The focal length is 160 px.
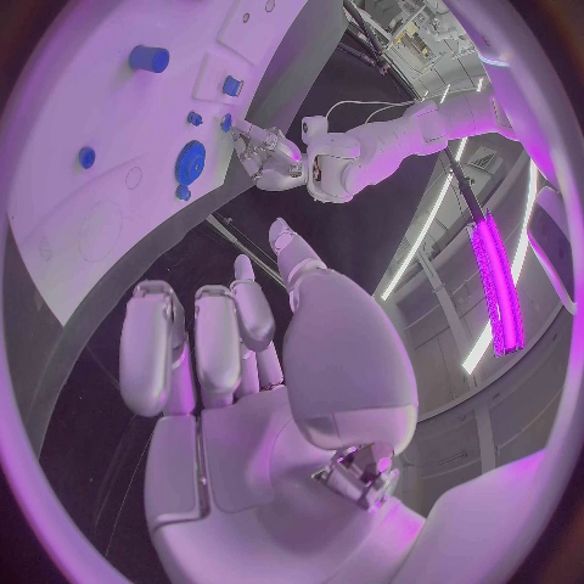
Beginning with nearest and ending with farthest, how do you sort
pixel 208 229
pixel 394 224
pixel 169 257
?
pixel 169 257, pixel 208 229, pixel 394 224

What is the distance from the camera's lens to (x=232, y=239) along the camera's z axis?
981mm

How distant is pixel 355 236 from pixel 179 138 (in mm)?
1183

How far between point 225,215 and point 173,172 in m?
0.987

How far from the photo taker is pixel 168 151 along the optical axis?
0.150 meters

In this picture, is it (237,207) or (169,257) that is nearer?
(169,257)

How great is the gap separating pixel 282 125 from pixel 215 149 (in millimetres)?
390

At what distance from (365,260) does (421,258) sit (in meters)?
1.649

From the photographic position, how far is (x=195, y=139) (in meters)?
0.183

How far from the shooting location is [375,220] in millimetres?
1082

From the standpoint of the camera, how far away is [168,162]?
16.2 cm

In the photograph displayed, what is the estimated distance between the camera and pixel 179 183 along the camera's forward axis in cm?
20.0

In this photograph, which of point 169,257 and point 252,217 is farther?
point 252,217

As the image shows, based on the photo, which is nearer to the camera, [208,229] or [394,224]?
[208,229]

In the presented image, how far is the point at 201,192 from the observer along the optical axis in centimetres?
29.5

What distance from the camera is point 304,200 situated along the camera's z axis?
1059 mm

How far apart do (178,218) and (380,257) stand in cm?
131.5

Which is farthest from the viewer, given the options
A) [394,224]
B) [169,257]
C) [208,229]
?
[394,224]

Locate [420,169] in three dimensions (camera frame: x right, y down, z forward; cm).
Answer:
(110.6, -80.5, 93.8)

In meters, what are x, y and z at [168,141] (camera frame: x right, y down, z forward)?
(-0.147, -0.151, 0.140)

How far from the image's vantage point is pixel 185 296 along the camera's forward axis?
2.431 ft

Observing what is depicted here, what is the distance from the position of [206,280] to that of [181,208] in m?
0.594

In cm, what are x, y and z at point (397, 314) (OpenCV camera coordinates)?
(194.1, 32.0, 247.4)
